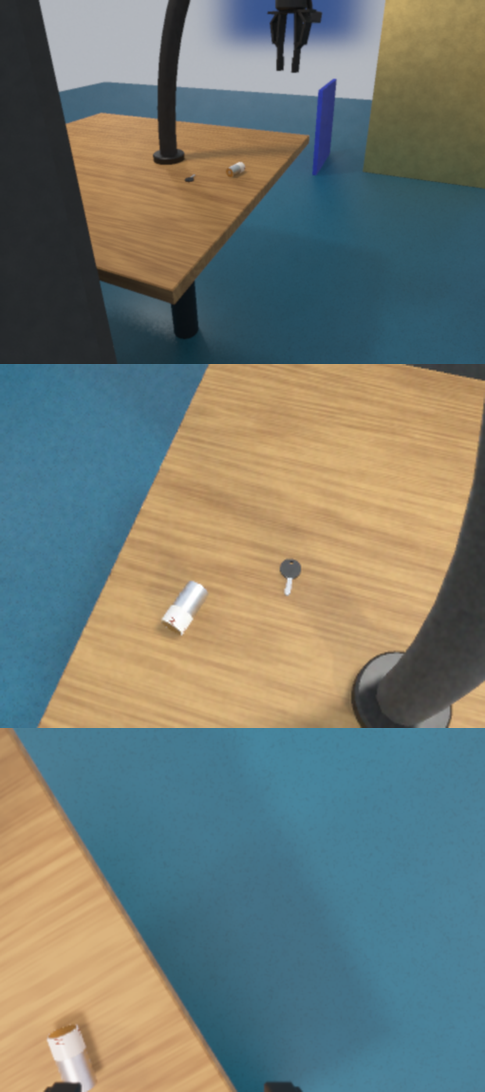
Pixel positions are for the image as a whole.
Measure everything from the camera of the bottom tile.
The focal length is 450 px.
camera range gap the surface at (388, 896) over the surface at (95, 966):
75.1 centimeters
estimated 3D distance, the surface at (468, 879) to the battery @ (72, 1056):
104.2 centimeters
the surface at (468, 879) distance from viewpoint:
113.2 centimeters
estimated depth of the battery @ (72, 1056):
33.1 centimeters
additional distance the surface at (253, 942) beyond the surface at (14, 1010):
71.5 centimeters
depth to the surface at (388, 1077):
115.4 centimeters
